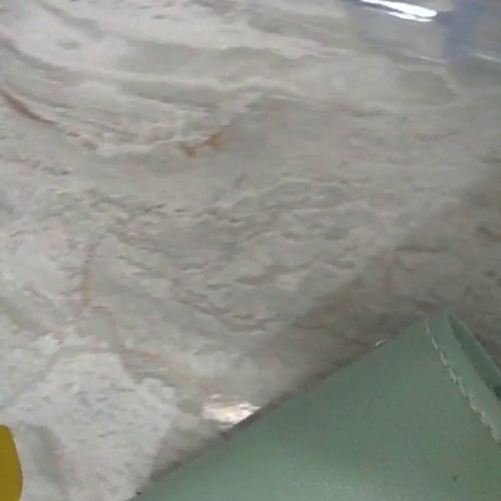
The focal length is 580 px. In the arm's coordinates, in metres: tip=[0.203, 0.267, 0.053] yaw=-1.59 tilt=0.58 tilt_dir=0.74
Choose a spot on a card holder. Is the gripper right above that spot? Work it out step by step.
Card holder: pixel (355, 482)
Spot straight below the gripper: (332, 410)
Gap right in the picture ≈ 0.005 m
Gap up in the picture ≈ -0.013 m
Picture right, in the arm's axes = (cos(yaw), sin(yaw)) = (cos(-1.59), sin(-1.59)) = (-0.019, -1.000)
Picture up, in the arm's axes = (-sin(yaw), cos(yaw)) = (1.000, -0.019)
Move = gap right × picture right + gap up × picture up = 0.005 × (-0.019, -1.000) + (-0.013) × (1.000, -0.019) = (-0.013, -0.005) m
Goal = tip + move = (0.203, 0.267) + (-0.013, -0.005) = (0.190, 0.262) m
Length of the move = √((-0.013)² + (-0.005)²) = 0.014 m
Lined up (within 0.02 m)? 0.014 < 0.02, so yes
